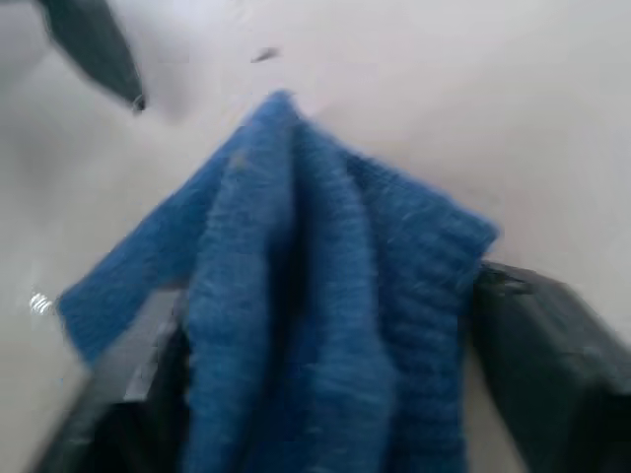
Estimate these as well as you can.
Range to point [421, 328]? Report lengths in mm. No need to be exact. Number only.
=> 79
Check whether the distance from the camera to point [468, 219] exceeds 40 millimeters. Yes or no?
=> yes
How far away from the viewer does point [373, 204] sit? Report lengths in mm. No need to be exact. Number only.
=> 92
What depth does the camera see point [365, 349] at? Report lengths in mm. No need to be exact. Number only.
=> 68
how far away is point [282, 225] from the camera in this shot
Report lengths in mm. No need to be exact. Number only.
=> 79
In terms of depth, which comes first from the camera: point [179, 230] or point [180, 129]?
=> point [179, 230]
I need the actual distance from point [180, 129] to point [365, 349], not the on-screen one. Report lengths in mm. No need to be exact. Number only.
=> 101
